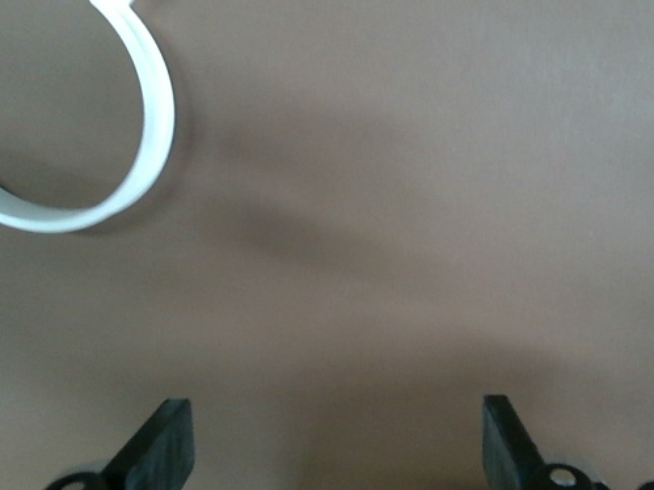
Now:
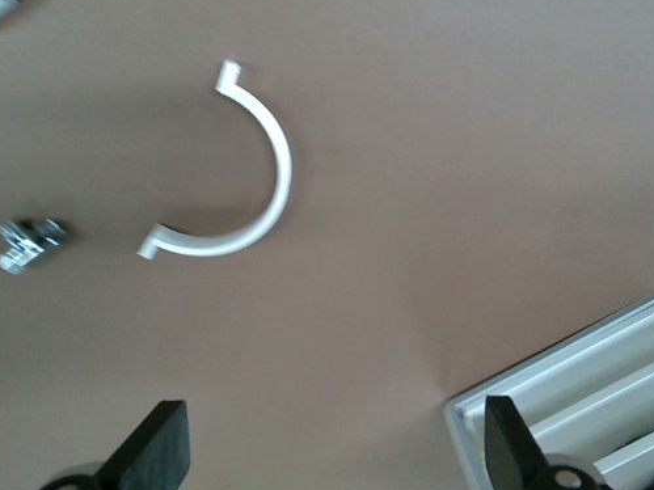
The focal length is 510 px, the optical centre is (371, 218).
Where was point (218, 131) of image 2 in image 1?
[86, 63]
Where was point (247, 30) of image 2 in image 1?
out of view
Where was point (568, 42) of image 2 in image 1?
[613, 124]
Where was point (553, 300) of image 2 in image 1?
[474, 474]
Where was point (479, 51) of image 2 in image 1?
[482, 89]
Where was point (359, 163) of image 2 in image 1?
[266, 181]
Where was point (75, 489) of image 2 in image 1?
on the gripper
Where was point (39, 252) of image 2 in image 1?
out of view
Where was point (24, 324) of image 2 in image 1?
out of view
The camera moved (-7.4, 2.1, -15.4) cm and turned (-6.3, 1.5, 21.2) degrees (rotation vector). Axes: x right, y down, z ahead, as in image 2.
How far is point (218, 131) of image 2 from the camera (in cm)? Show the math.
In image 1: (86, 63)
Lens distortion: small
Corrected for the turn = (86, 63) rotated by (6.3, -1.5, -21.2) degrees = (11, 121)
Disparity in x = 11 - 218 = -207 px
Pixels from centre = 11 - 371 = -360 px
Depth = (focal length * move right - pixels from centre * move ahead) / disparity = (510 * (-7.4) - (-360) * (-15.4)) / (-207) = (-3774 - 5544) / (-207) = -9318 / (-207) = 45.0 cm
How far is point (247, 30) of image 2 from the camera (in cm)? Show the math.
In image 1: out of view, so can't triangulate
Depth by eye ~ 42.1 cm
